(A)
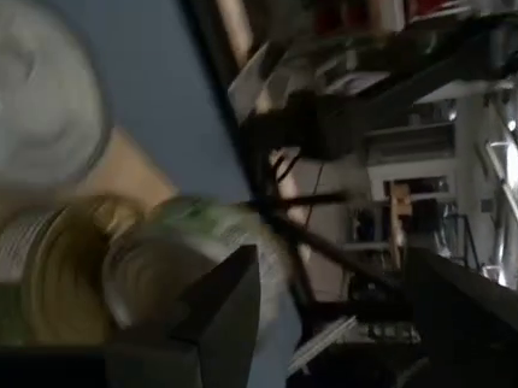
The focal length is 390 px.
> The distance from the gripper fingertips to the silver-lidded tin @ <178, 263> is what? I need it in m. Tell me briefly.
The silver-lidded tin @ <178, 263> is 0.077 metres away.
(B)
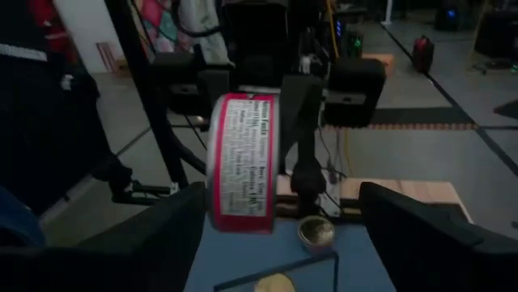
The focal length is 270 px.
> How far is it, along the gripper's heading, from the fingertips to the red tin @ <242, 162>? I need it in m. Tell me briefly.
Approximately 0.008 metres.
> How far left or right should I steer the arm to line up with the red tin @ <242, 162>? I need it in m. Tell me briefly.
Maybe 0.019 metres to the left.
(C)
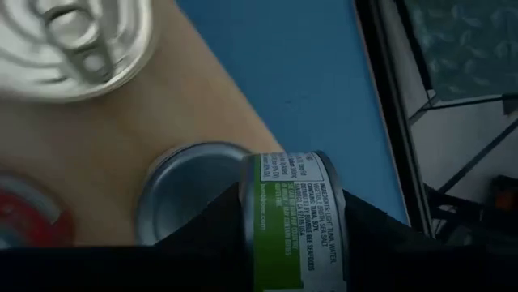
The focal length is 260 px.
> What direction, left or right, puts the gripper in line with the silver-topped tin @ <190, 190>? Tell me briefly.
For the silver-topped tin @ <190, 190>, it's left.
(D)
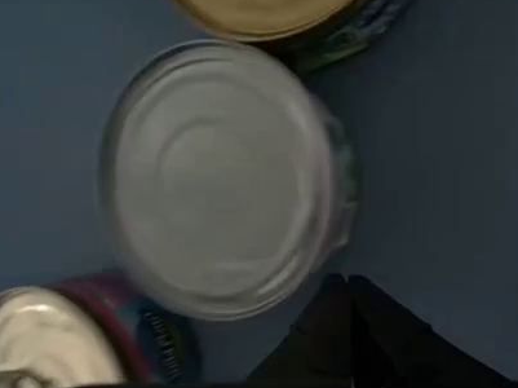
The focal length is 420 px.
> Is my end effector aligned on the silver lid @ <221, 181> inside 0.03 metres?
No
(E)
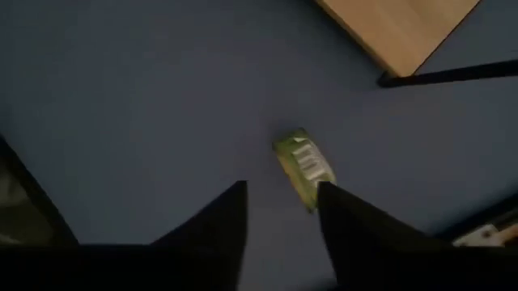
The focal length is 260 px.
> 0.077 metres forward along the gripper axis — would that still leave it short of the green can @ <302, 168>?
Yes
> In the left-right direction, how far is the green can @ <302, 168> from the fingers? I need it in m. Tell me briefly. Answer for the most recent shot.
0.024 metres to the right, roughly.
